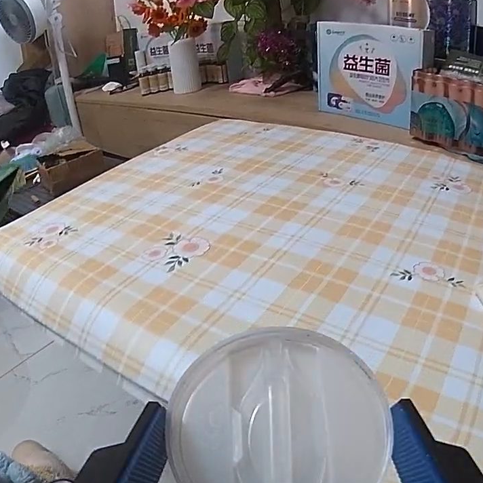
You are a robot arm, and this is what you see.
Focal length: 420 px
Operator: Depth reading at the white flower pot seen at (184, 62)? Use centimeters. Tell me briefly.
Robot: Estimated at 121.0 cm.
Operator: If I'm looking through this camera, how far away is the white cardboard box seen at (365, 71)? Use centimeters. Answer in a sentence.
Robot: The white cardboard box seen at (365, 71) sits about 83.2 cm away.
